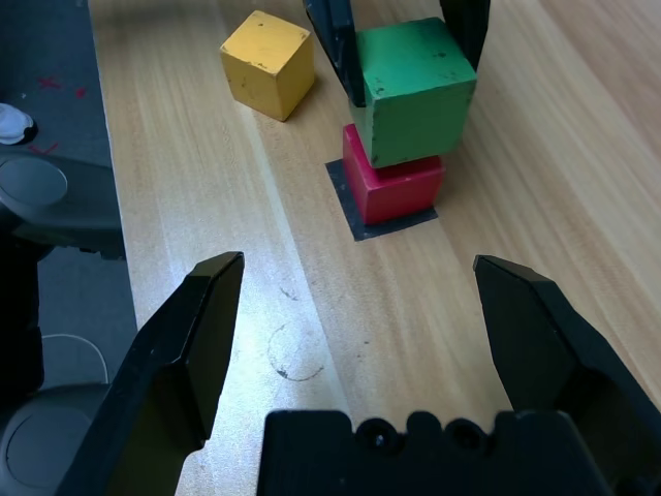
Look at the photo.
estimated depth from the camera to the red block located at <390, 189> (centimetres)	20.0
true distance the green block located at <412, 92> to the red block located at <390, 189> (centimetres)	5.5
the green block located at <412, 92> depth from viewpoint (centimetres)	15.5
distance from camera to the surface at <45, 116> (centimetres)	123.4
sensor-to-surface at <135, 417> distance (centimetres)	6.7
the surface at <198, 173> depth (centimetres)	24.7
